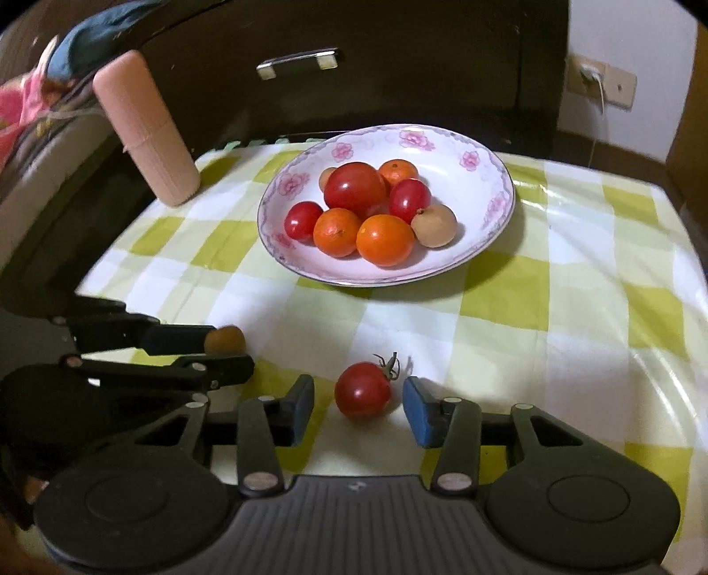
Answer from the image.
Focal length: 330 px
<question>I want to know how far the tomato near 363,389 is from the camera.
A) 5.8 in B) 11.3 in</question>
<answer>A</answer>
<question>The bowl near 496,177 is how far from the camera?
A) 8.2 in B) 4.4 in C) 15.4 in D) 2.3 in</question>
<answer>A</answer>
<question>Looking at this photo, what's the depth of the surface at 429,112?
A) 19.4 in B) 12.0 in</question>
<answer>B</answer>
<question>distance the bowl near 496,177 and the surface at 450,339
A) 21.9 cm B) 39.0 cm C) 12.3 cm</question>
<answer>C</answer>
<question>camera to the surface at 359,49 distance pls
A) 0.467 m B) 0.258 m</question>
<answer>B</answer>
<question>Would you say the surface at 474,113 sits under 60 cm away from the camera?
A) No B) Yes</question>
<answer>B</answer>
